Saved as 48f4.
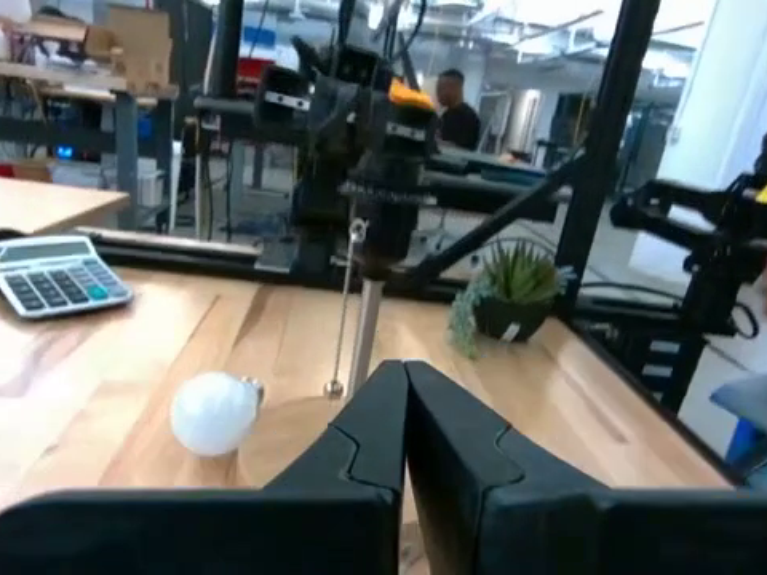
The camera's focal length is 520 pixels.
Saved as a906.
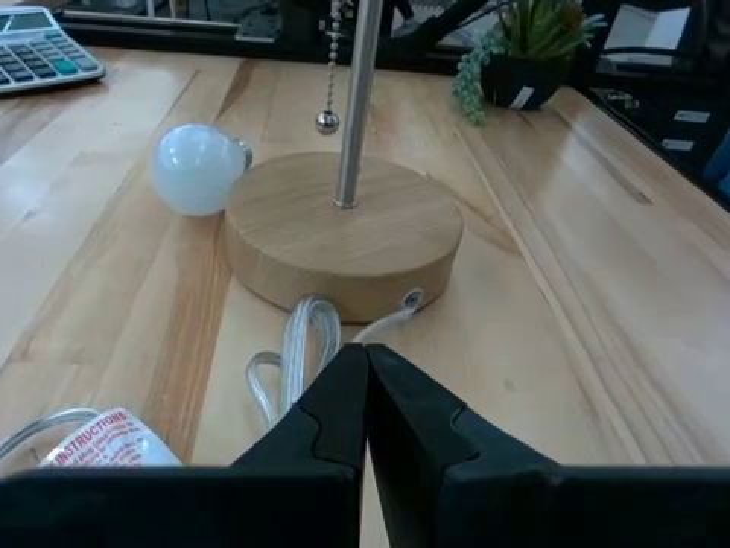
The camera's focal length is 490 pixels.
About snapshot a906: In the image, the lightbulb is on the left.
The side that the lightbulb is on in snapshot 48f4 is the left.
